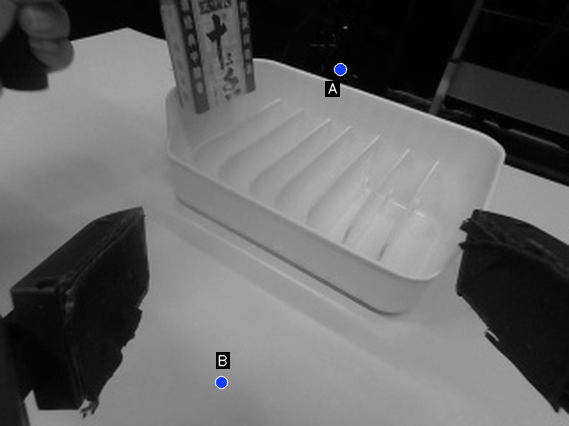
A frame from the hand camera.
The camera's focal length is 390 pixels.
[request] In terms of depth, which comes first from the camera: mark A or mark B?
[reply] mark B
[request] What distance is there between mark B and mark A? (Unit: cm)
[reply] 209 centimetres
